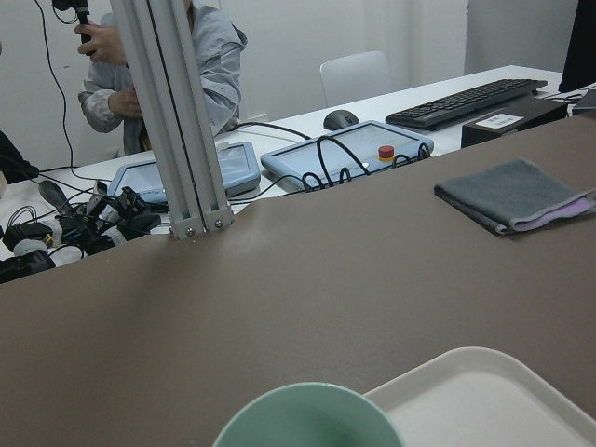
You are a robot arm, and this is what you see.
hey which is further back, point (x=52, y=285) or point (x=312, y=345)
Point (x=52, y=285)
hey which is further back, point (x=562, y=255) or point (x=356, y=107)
Point (x=356, y=107)
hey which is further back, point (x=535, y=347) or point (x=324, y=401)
Point (x=535, y=347)
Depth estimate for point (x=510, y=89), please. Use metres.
1.100 meters
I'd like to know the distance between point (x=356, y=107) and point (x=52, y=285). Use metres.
0.979 meters
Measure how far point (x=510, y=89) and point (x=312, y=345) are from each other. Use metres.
1.034 meters
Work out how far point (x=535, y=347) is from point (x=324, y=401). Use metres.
0.168 meters
